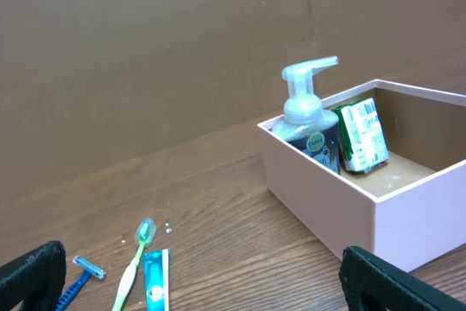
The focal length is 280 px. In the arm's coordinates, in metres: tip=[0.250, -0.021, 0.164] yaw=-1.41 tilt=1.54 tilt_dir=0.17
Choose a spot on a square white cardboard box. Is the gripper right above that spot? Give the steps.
Square white cardboard box: pixel (400, 211)
Where the gripper would land: below the picture
Gap right in the picture ≈ 0.125 m
Gap up in the picture ≈ 0.091 m
Picture right, in the arm's axes = (cos(yaw), sin(yaw)) = (cos(-1.41), sin(-1.41)) = (0.160, -0.987)
Picture up, in the arm's axes = (-sin(yaw), cos(yaw)) = (0.987, 0.160)
Move = gap right · picture right + gap up · picture up = 0.125 · (0.160, -0.987) + 0.091 · (0.987, 0.160) = (0.110, -0.109) m
Goal = tip + move = (0.250, -0.021) + (0.110, -0.109) = (0.360, -0.130) m
Distance to move = √(0.110² + (-0.109)²) = 0.155 m
Lined up (within 0.02 m)? 0.155 ≥ 0.02, so no
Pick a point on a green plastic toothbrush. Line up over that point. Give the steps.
Green plastic toothbrush: pixel (146, 232)
Where the gripper would land: below the picture
Gap right in the picture ≈ -0.122 m
Gap up in the picture ≈ 0.213 m
Picture right, in the arm's axes = (cos(yaw), sin(yaw)) = (cos(-1.41), sin(-1.41)) = (0.160, -0.987)
Picture up, in the arm's axes = (-sin(yaw), cos(yaw)) = (0.987, 0.160)
Move = gap right · picture right + gap up · picture up = -0.122 · (0.160, -0.987) + 0.213 · (0.987, 0.160) = (0.191, 0.154) m
Goal = tip + move = (0.250, -0.021) + (0.191, 0.154) = (0.441, 0.133) m
Distance to move = √(0.191² + 0.154²) = 0.245 m
Lined up before the move (within 0.02 m)? 0.245 ≥ 0.02, so no
